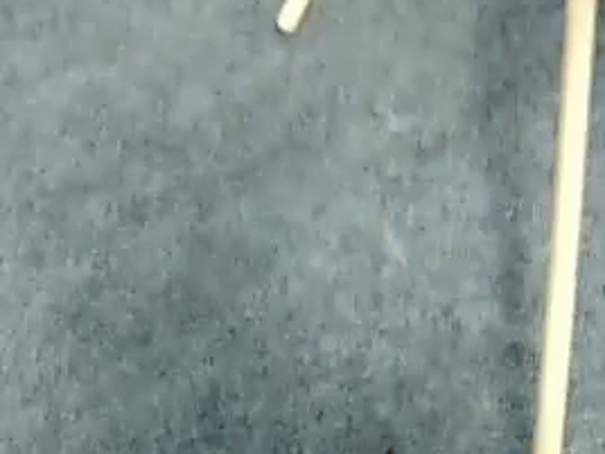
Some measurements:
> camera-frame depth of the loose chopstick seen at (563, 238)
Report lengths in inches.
9 inches
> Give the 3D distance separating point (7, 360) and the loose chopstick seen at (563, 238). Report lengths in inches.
6 inches
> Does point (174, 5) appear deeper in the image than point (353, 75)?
yep
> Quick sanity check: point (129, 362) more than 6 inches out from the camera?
yep
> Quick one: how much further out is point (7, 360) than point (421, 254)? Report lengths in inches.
2 inches
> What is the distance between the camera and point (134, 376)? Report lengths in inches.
11 inches
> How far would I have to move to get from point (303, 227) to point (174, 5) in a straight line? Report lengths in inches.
3 inches
